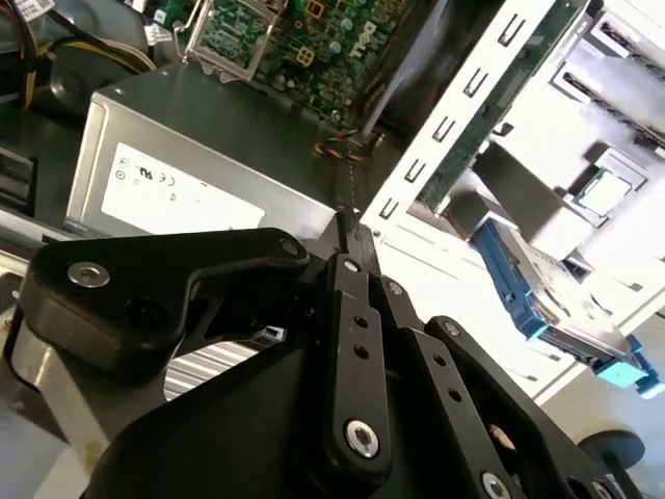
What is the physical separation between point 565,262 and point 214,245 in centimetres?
37.3

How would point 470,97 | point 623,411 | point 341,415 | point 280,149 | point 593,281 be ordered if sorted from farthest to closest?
point 623,411 > point 593,281 > point 280,149 > point 470,97 > point 341,415

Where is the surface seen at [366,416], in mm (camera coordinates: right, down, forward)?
(6, 27, 66)

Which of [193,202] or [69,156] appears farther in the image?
[69,156]

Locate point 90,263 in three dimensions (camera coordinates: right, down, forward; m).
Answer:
(-0.043, 0.003, 0.073)

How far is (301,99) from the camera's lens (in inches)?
12.84

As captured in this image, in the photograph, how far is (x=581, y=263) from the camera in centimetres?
37.0

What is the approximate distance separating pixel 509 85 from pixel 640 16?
0.130m

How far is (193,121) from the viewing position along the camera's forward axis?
8.59 inches

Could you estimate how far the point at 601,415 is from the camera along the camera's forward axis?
6.658 ft

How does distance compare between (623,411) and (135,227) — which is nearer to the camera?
(135,227)

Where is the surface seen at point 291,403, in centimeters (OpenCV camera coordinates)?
(-0.7, 2.7, 7.1)

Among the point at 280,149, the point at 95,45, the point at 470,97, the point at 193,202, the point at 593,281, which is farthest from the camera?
the point at 593,281

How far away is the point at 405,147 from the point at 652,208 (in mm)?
331

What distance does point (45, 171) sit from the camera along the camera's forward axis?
267 mm

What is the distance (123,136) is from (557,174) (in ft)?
1.123

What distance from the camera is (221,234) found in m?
0.104

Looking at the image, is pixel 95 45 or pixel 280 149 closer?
pixel 280 149

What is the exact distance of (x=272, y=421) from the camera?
6.6 cm

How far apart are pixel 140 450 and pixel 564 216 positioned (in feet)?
0.794

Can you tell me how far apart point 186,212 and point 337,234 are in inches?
4.40

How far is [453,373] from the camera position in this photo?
0.089 meters

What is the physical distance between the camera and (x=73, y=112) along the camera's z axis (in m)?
0.341
